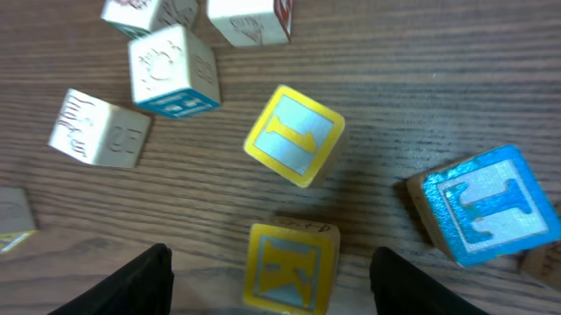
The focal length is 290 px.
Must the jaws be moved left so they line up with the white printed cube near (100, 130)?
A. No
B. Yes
B.
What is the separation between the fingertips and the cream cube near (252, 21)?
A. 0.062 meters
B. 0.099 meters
B.
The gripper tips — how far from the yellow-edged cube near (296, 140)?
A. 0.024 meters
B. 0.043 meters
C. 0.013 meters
B.
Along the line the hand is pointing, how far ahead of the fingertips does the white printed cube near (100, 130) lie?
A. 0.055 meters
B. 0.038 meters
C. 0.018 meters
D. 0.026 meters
A.
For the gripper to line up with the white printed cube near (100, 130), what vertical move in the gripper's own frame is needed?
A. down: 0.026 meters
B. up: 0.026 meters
B.
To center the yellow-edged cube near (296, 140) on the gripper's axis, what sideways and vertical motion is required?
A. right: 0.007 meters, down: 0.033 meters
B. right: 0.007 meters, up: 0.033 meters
B.
